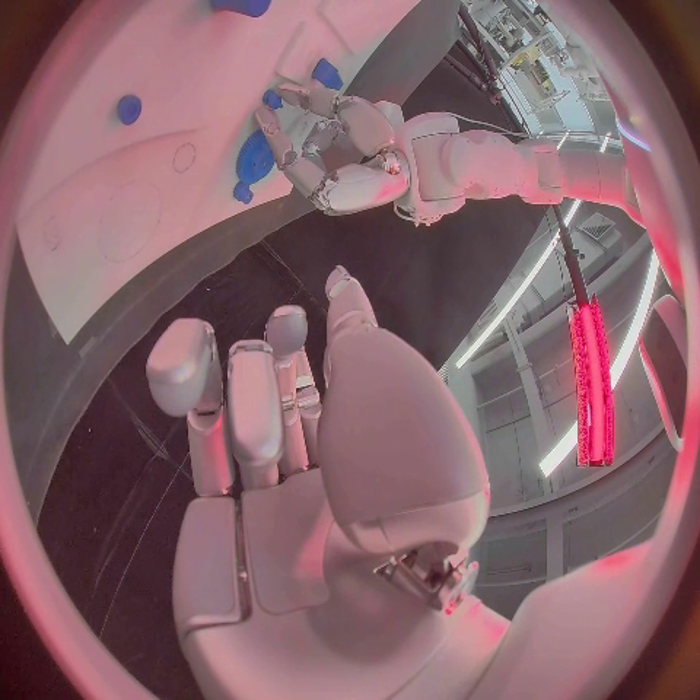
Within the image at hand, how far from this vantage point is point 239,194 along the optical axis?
200 millimetres

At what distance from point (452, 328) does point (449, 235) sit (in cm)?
44.6

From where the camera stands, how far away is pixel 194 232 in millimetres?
181

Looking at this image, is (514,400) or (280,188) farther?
(514,400)

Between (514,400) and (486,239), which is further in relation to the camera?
(514,400)

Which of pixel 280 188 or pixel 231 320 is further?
pixel 231 320

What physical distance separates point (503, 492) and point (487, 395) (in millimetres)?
1191

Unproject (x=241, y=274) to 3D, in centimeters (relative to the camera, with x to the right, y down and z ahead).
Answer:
(-43.9, -25.5, 75.5)

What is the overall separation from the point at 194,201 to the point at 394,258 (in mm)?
857

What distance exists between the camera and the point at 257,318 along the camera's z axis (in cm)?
77.6

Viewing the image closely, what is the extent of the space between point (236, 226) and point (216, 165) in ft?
0.429

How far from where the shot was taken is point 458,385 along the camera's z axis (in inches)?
84.56

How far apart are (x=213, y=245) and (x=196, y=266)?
0.119 ft

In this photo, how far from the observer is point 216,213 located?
0.650 ft

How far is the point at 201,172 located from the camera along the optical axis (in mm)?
134

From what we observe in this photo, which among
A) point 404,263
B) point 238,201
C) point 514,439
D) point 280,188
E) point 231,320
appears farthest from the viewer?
point 514,439

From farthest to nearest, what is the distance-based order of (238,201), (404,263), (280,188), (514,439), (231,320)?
(514,439) → (404,263) → (231,320) → (280,188) → (238,201)

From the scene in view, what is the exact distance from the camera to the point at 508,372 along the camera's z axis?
2287mm

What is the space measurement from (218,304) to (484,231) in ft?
4.088

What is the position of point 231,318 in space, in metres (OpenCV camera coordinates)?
(-0.447, -0.096, 0.703)

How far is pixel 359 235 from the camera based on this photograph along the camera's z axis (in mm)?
826

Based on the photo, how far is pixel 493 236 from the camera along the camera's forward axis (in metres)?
0.766

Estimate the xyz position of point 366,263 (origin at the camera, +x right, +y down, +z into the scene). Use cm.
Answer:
(11.1, -32.4, 88.8)
